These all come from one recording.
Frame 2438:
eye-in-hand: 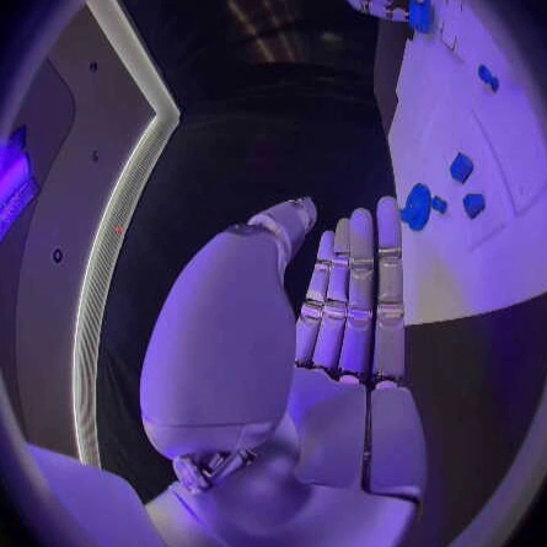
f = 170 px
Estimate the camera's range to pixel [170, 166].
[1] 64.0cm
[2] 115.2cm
[2]

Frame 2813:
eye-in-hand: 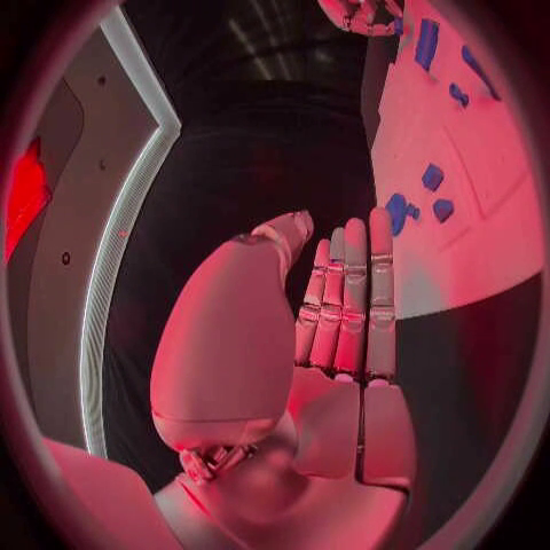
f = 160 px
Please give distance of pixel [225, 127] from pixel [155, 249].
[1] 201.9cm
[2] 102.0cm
[2]

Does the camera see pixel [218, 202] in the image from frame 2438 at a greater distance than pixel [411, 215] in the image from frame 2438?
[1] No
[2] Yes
[2]

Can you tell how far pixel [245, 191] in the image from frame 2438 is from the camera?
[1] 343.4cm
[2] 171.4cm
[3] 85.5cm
[3]

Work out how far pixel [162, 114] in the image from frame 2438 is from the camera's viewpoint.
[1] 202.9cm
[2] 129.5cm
[2]

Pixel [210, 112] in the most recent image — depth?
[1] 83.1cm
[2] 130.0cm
[2]

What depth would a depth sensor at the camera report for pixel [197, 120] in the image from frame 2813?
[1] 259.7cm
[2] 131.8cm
[2]

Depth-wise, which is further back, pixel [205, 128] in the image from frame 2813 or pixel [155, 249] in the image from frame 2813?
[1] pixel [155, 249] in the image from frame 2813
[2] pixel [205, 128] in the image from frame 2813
[2]

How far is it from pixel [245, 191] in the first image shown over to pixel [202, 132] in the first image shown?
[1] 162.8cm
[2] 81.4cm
[2]

